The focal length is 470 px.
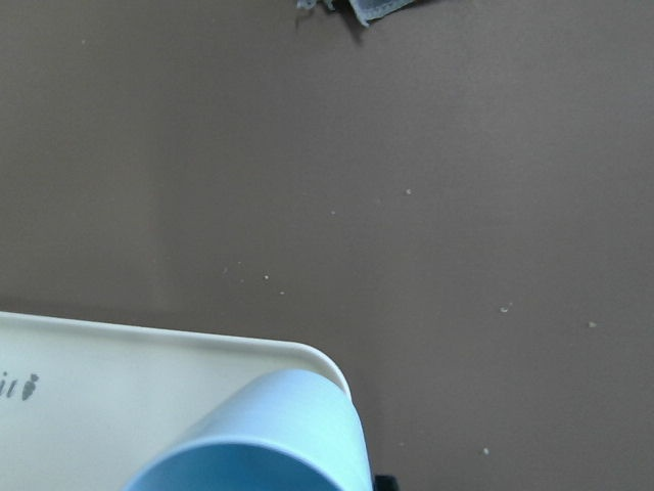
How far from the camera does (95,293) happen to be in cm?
26.5

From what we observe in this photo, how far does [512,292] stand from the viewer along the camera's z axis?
9.66 inches

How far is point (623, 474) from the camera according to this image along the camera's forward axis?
23.4 cm

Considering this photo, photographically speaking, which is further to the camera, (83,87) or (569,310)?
(83,87)

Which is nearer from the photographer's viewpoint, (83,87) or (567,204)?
(567,204)

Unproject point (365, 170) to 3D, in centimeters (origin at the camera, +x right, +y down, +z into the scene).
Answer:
(2.0, -4.0, 25.7)

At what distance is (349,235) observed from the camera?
0.255m

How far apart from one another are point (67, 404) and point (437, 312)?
8.20 inches

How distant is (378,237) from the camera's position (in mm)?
253

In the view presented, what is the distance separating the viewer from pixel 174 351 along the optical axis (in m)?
0.257

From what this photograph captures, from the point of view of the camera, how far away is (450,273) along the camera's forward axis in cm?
24.9

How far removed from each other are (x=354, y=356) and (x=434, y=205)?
0.091 metres

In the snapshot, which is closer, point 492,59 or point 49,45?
point 492,59

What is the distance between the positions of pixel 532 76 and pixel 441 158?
65 millimetres

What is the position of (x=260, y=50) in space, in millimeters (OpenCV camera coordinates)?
(-38, -109, 267)

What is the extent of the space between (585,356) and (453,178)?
0.113 m

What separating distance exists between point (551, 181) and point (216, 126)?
184mm

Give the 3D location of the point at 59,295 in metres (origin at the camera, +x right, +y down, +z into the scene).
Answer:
(-0.152, 0.029, 0.267)

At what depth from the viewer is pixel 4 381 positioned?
0.264 metres

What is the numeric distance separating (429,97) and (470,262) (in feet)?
0.300

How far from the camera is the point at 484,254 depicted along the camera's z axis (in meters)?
0.248
